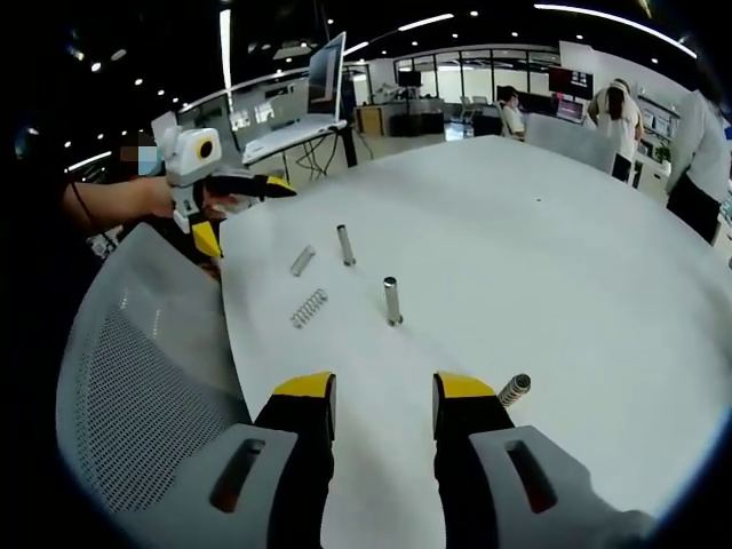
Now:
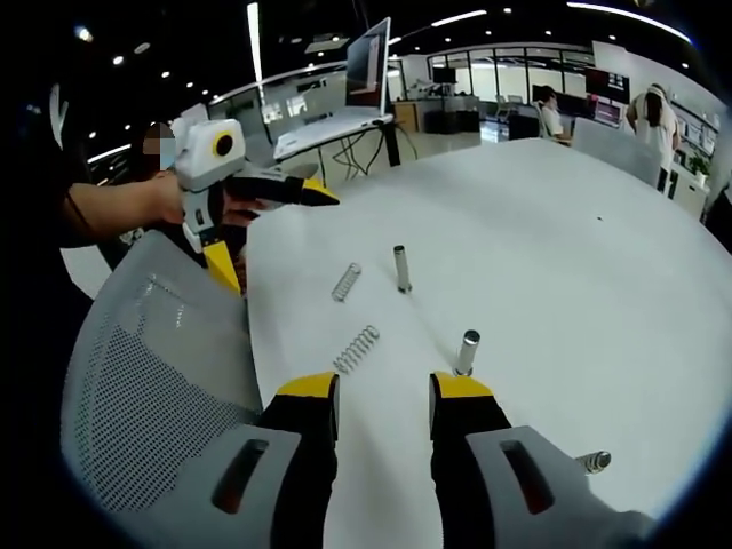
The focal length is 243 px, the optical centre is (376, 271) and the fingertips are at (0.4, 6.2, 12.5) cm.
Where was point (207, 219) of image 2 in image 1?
[194, 206]
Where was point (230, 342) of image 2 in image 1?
[208, 326]
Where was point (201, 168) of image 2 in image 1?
[188, 168]
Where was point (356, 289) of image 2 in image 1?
[310, 267]
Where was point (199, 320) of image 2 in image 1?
[181, 308]
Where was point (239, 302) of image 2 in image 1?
[215, 287]
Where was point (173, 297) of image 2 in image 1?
[158, 287]
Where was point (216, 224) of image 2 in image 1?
[201, 211]
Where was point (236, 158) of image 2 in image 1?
[214, 160]
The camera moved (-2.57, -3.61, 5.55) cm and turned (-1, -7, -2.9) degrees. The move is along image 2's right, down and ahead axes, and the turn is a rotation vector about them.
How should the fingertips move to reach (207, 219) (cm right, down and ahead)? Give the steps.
Same point in image 1: (194, 206)
Lens distortion: too large to triangulate
Estimated depth ≈ 19.0 cm
Right of the camera ≈ -16.4 cm
Down from the camera ≈ -5.0 cm
From the fingertips = (right, down, depth) - fingertips = (-16.4, -5.0, 19.0) - (0.4, 6.2, 12.5) = (-16.8, -11.2, 6.5) cm
Between the fingers? no
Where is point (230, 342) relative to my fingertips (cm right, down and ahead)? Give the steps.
Same point in image 1: (208, 326)
Lens distortion: too large to triangulate
Estimated depth ≈ 24.0 cm
Right of the camera ≈ -17.2 cm
Down from the camera ≈ 8.5 cm
From the fingertips = (right, down, depth) - fingertips = (-17.2, 8.5, 24.0) - (0.4, 6.2, 12.5) = (-17.6, 2.3, 11.5) cm
Between the fingers? no
